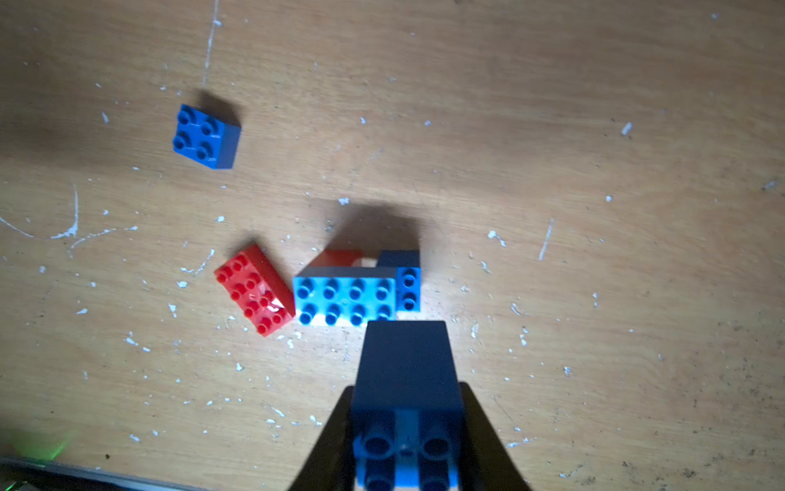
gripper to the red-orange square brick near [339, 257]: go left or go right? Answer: Measured against the claw, the red-orange square brick near [339, 257] lies left.
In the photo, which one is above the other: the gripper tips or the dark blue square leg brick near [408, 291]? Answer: The dark blue square leg brick near [408, 291] appears above the gripper tips in the photo.
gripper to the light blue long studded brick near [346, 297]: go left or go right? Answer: Measured against the claw, the light blue long studded brick near [346, 297] lies left.
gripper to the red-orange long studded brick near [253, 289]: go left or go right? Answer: Measured against the claw, the red-orange long studded brick near [253, 289] lies left.
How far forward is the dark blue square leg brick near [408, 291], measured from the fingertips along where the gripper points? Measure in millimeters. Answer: Looking down the gripper's axis, the fingertips are behind the dark blue square leg brick near [408, 291] by 91 millimeters.
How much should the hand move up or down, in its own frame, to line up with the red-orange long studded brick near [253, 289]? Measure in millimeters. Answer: The gripper's vertical error to the red-orange long studded brick near [253, 289], expressed in its own frame, is 36 millimeters down.
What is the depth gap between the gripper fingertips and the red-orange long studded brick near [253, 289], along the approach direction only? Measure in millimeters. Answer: The gripper's remaining advance to be level with the red-orange long studded brick near [253, 289] is 112 millimeters.
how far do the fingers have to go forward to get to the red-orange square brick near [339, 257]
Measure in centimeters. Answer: Along where the gripper points, the separation between its tips and the red-orange square brick near [339, 257] is 12.1 centimeters.
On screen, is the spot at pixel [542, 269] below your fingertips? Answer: No.
